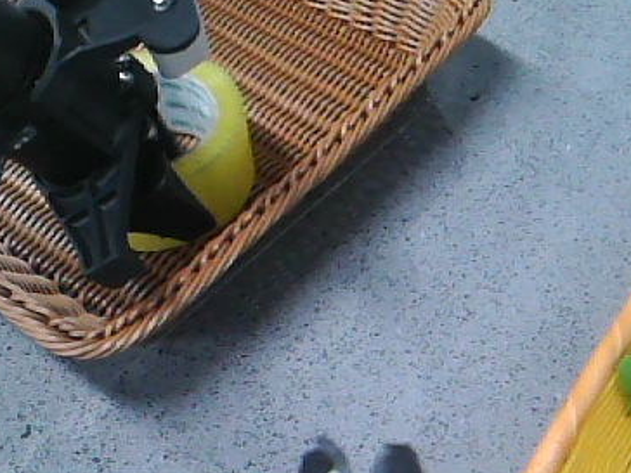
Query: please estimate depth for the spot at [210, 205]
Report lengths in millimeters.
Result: 455 millimeters
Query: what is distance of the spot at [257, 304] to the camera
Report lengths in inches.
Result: 18.4 inches
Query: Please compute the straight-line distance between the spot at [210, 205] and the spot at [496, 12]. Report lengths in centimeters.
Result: 28.2 centimeters
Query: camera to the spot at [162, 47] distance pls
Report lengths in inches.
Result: 13.5 inches
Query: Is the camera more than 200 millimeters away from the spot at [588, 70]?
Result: yes
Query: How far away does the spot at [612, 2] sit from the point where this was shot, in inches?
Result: 24.1 inches
